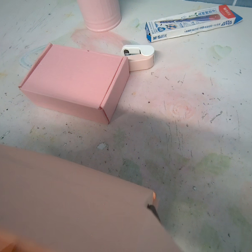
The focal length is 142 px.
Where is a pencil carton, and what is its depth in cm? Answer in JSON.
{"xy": [193, 22], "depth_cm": 30.5}
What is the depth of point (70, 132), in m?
0.240
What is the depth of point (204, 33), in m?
0.312
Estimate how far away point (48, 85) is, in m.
0.228
